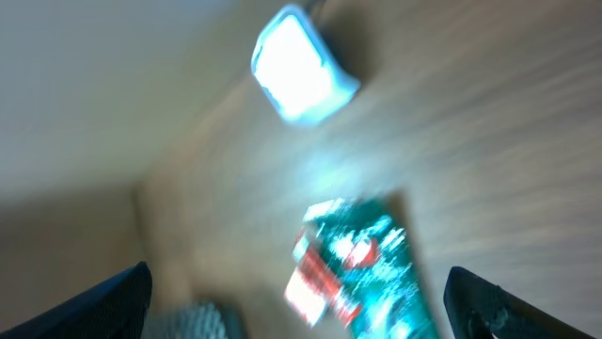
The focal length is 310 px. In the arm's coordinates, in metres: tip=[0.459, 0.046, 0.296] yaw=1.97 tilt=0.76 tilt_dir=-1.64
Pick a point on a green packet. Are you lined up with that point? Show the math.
Green packet: pixel (350, 222)
Spot straight below the gripper: (483, 177)
Offset right in the picture ≈ -0.158 m
Offset up in the picture ≈ -0.079 m
Picture right, in the arm's axes = (cos(yaw), sin(yaw)) = (cos(1.97), sin(1.97)) = (-0.389, 0.921)
Picture up, in the arm's axes = (-sin(yaw), cos(yaw)) = (-0.921, -0.389)
Move = offset right × picture right + offset up × picture up = -0.158 × (-0.389, 0.921) + (-0.079) × (-0.921, -0.389) = (0.134, -0.115) m
Target = tip + move = (0.459, 0.046) + (0.134, -0.115) = (0.593, -0.069) m
Length of the move = √(0.134² + (-0.115)²) = 0.177 m
Lined up (within 0.02 m)? 0.177 ≥ 0.02, so no
